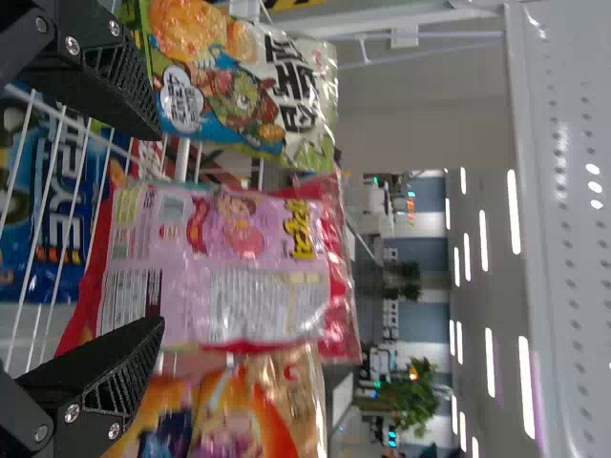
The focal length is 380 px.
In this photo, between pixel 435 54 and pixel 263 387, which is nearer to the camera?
pixel 263 387

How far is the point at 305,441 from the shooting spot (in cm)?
28.1

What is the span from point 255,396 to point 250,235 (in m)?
0.124

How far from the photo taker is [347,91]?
5.491 ft

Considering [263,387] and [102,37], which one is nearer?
[102,37]

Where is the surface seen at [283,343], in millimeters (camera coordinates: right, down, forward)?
(-22, 95, 306)

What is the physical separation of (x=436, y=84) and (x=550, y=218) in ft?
4.635

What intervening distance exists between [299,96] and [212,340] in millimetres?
241

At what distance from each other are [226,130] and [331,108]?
125 millimetres

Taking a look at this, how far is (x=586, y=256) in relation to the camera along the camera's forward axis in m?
0.300

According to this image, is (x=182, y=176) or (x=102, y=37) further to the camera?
(x=182, y=176)

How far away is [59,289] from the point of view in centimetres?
33.8

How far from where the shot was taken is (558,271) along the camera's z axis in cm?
30.2

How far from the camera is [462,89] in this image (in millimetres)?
1538

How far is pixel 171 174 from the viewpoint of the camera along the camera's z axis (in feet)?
1.365

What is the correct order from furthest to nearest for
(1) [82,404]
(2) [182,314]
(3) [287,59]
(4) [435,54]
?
1. (4) [435,54]
2. (3) [287,59]
3. (2) [182,314]
4. (1) [82,404]

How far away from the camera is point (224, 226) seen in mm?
300

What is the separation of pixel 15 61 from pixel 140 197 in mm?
214

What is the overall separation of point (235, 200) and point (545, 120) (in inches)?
11.05

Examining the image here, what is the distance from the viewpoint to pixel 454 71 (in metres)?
1.498

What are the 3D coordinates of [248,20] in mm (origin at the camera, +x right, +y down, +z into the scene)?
(-60, -203, 367)

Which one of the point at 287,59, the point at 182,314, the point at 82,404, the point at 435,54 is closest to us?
the point at 82,404

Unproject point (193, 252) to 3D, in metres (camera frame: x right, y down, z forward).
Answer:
(-0.088, 0.019, 0.285)
